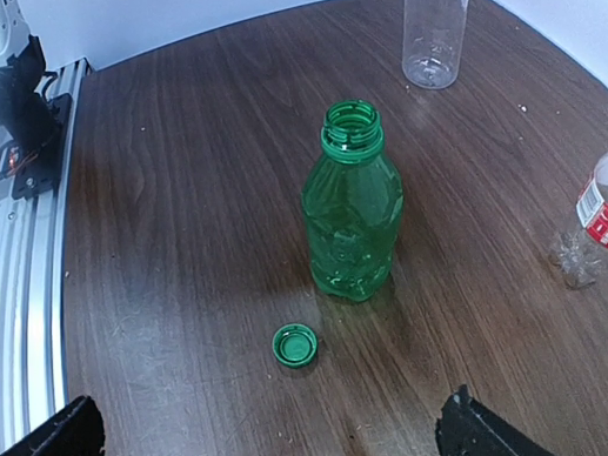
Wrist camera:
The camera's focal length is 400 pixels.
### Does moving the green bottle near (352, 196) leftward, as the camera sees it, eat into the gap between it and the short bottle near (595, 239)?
No

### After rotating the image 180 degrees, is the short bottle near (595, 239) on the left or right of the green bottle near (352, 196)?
Left

